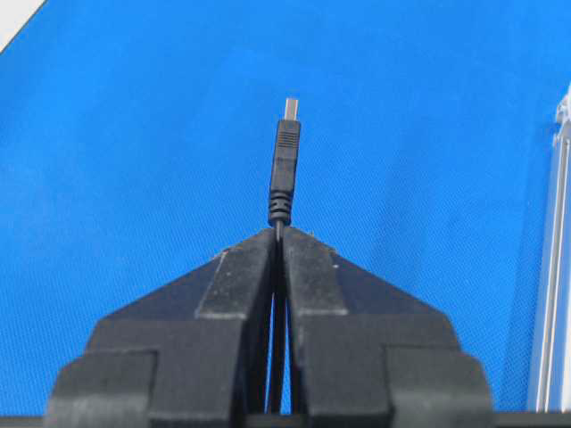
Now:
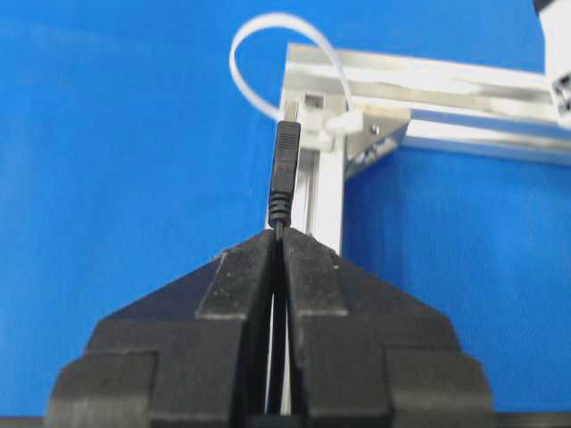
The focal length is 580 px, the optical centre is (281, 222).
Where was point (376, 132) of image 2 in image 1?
out of view
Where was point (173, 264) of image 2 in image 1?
[466, 255]
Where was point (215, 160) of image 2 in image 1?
[505, 165]
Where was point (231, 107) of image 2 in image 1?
[520, 117]
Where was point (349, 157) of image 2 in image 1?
out of view
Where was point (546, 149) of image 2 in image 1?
out of view
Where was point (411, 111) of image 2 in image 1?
out of view
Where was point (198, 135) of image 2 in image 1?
[488, 139]
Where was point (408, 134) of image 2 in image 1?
out of view
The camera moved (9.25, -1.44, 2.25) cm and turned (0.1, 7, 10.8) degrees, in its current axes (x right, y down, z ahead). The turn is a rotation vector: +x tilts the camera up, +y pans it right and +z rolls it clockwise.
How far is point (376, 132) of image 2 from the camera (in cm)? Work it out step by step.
In image 1: out of view, so can't triangulate
Depth ≈ 24.0 cm
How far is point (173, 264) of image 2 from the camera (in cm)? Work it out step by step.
In image 1: (466, 255)
Lens distortion: small
Without the rotation = (466, 255) rotated by (-0.1, -7, -10.8) degrees = (394, 227)
Parallax in x = 394 − 173 = 221 px
Pixels from centre = 394 − 281 = 113 px
Depth = (focal length × move right − pixels from centre × move ahead) ÷ parallax = (580 × 9.25 − 113 × 2.25) ÷ 221 = (5365 − 254.25) ÷ 221 = 5110.75 ÷ 221 = 23.1 cm
